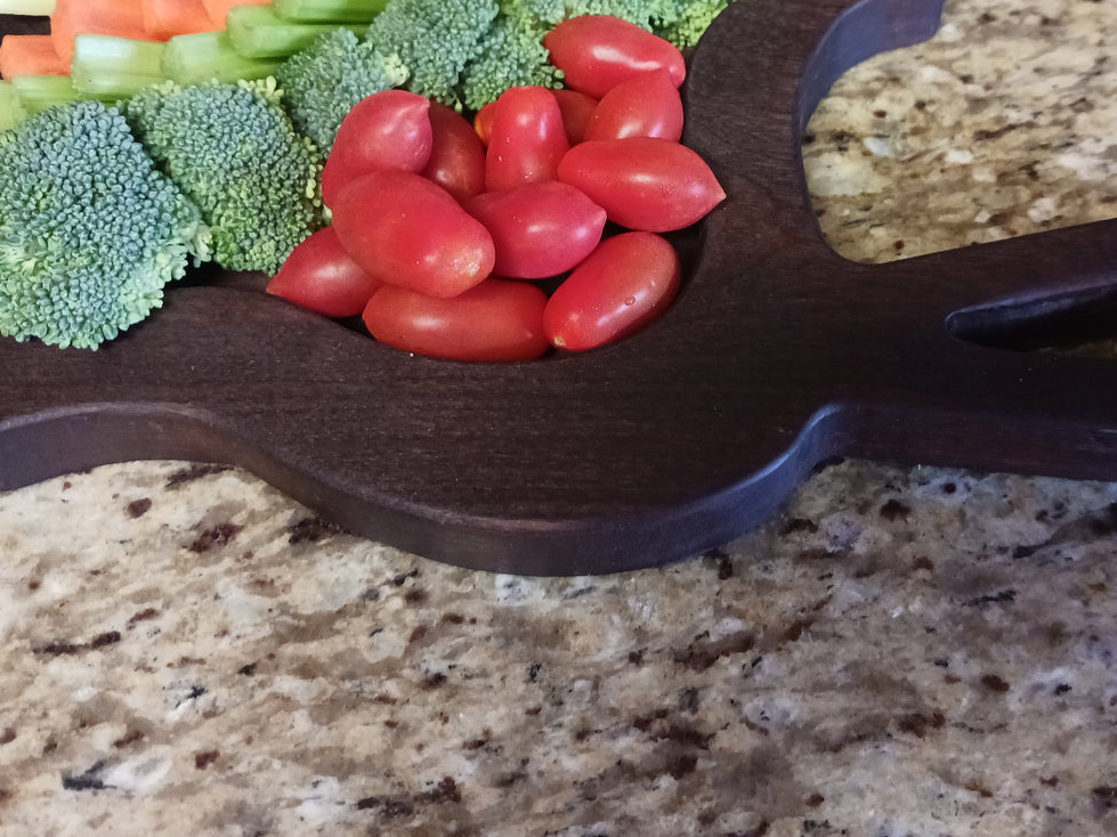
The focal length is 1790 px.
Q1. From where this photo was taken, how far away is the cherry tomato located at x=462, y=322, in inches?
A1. about 13.2 in

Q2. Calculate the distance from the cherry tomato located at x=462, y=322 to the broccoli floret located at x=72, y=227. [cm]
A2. about 7.6 cm

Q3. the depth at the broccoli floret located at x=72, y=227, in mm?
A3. about 337 mm

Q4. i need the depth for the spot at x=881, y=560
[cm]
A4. about 32.1 cm

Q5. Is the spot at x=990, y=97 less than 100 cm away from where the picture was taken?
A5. yep

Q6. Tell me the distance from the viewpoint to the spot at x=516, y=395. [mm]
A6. about 324 mm

